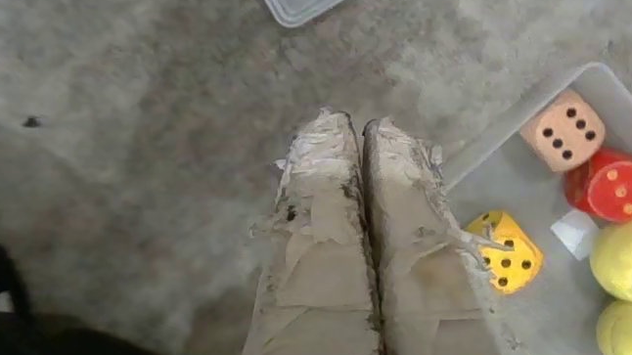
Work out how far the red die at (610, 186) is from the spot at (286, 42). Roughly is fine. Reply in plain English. About 263 millimetres apart.
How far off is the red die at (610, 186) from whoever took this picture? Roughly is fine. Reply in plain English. Around 457 millimetres.
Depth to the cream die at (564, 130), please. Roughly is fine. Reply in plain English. Roughly 449 millimetres from the viewpoint.
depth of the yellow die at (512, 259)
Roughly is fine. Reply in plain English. Somewhere near 473 millimetres.
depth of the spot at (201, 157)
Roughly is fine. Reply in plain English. I'd say 519 millimetres.
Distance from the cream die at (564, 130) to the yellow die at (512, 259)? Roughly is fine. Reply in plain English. I'd say 102 millimetres.
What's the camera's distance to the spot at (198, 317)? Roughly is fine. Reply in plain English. 556 millimetres.
